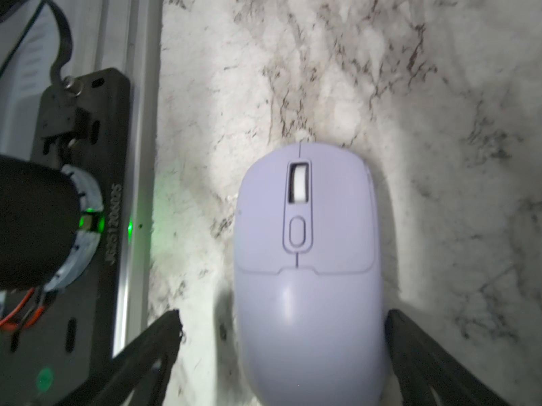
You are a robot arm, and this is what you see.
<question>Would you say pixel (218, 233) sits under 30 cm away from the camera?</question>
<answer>yes</answer>
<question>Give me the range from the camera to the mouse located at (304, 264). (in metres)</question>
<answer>~0.08 m</answer>
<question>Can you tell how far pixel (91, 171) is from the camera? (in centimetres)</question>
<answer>~14 cm</answer>
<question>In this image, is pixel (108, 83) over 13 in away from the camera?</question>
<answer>no</answer>
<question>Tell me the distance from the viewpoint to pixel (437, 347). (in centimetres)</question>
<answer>~7 cm</answer>
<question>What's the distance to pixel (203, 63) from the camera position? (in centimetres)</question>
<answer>~15 cm</answer>
